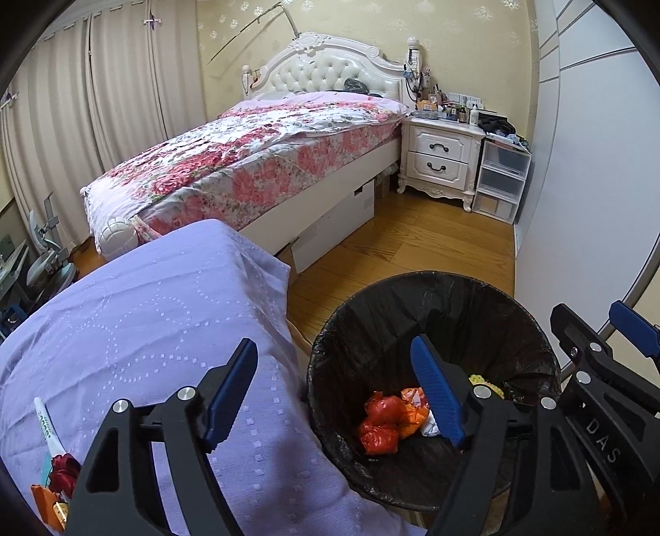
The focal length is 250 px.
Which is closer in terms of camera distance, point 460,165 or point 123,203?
point 123,203

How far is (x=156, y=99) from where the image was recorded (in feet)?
5.59

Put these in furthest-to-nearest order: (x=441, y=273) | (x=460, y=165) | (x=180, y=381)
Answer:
1. (x=460, y=165)
2. (x=441, y=273)
3. (x=180, y=381)

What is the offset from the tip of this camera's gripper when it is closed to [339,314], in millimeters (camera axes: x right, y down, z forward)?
(7, 5, 140)

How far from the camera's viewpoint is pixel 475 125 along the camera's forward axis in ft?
4.10

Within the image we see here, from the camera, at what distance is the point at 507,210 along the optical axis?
4.423 feet

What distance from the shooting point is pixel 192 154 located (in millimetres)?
647

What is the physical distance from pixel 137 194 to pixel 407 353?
2.104 ft

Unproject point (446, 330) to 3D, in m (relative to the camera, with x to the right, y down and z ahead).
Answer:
(0.145, 0.069, 0.299)

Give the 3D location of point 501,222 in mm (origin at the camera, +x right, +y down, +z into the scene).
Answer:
(1139, -373, 1412)

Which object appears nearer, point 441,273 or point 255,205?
point 441,273

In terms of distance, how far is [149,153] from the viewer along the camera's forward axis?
108.2cm

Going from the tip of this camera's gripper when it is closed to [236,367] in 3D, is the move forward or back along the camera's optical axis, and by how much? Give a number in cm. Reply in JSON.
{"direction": "back", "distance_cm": 3.9}

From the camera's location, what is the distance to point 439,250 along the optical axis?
1221 mm

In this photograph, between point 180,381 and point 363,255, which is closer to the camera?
point 180,381

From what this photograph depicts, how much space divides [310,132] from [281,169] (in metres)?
0.21

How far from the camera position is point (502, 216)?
1.39 meters

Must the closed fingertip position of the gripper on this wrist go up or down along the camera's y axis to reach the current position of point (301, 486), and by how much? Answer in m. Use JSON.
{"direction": "down", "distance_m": 0.069}

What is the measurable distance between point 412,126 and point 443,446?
5.347 feet

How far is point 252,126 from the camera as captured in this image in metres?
0.97

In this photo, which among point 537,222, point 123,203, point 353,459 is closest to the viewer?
point 353,459

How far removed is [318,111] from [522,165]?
126.0 centimetres

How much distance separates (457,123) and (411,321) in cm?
160.0

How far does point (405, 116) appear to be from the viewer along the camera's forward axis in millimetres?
1316

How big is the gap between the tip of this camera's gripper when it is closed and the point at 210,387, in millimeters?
70

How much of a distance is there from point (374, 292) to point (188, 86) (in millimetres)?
3270

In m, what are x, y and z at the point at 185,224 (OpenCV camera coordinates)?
(-0.360, -0.127, 0.531)
